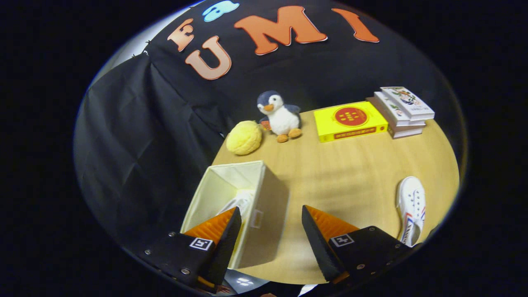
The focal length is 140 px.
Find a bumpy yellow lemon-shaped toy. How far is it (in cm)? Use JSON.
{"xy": [244, 137], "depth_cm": 53.0}
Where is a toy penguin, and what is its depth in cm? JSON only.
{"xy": [281, 112], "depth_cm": 48.3}
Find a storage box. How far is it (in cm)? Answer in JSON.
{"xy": [246, 180], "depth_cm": 35.9}
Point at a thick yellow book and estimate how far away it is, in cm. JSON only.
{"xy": [352, 120], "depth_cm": 40.3}
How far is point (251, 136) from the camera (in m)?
0.53
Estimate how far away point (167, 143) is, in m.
0.83
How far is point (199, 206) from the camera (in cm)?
29.1
